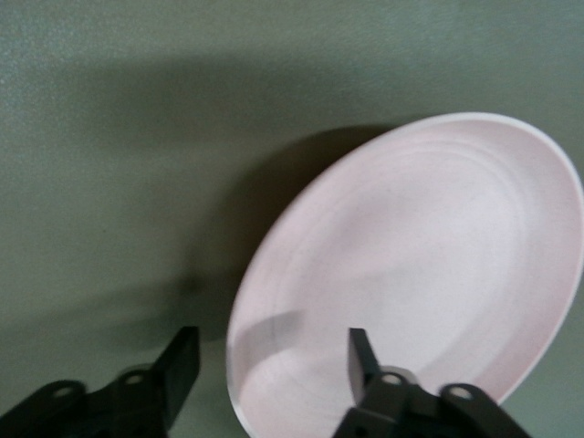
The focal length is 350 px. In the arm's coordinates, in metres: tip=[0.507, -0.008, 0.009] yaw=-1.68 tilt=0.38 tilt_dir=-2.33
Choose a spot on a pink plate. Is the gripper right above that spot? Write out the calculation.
Pink plate: at (436, 241)
Where the gripper would land: (269, 349)
Offset right in the picture ~ 0.095 m
Offset up in the picture ~ 0.041 m
Picture right, in the arm's axes = (cos(yaw), sin(yaw)) = (cos(-1.68), sin(-1.68)) = (-0.109, -0.994)
Picture up, in the arm's axes = (-sin(yaw), cos(yaw)) = (0.994, -0.109)
Move = offset right * picture right + offset up * picture up = 0.095 * (-0.109, -0.994) + 0.041 * (0.994, -0.109) = (0.030, -0.099) m
New position = tip + move = (0.507, -0.008) + (0.030, -0.099) = (0.537, -0.107) m
Length of the move = sqrt(0.030**2 + (-0.099)**2) = 0.103 m
Lined up (within 0.02 m)? 0.103 >= 0.02, so no
